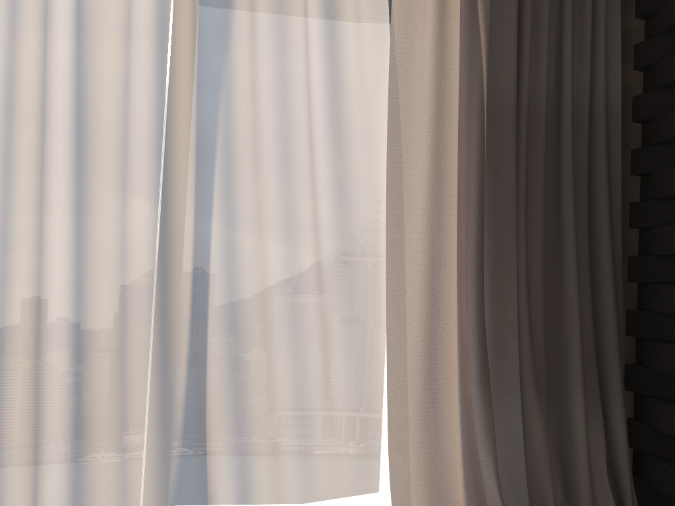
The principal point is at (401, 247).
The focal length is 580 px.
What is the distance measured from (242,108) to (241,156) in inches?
5.3

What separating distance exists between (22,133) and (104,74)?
0.24 meters

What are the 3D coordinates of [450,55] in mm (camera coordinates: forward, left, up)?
(1906, -163, 630)

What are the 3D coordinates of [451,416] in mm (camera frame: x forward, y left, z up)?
(1822, -156, -533)

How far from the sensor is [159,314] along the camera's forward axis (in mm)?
1563

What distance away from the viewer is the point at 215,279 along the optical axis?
65.0 inches

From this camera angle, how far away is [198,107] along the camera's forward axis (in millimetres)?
1618

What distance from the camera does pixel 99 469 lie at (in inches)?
56.0

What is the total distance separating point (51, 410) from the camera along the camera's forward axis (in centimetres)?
146

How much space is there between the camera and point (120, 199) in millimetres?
1476

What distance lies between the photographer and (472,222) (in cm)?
187

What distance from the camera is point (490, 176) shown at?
2.00 meters

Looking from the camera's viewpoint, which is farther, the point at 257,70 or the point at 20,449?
the point at 257,70

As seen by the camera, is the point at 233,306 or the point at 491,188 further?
the point at 491,188

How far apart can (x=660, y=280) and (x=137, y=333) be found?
1691 millimetres

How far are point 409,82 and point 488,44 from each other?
1.03 feet

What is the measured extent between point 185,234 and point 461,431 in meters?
1.07

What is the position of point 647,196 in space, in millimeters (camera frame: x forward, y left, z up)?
(2123, -902, 185)

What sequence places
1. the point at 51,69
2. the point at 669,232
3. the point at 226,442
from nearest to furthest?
the point at 51,69
the point at 226,442
the point at 669,232

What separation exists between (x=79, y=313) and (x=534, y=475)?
1.46m

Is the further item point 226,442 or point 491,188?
point 491,188

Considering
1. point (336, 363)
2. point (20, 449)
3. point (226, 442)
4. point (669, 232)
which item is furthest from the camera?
point (669, 232)

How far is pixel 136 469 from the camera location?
1.55m
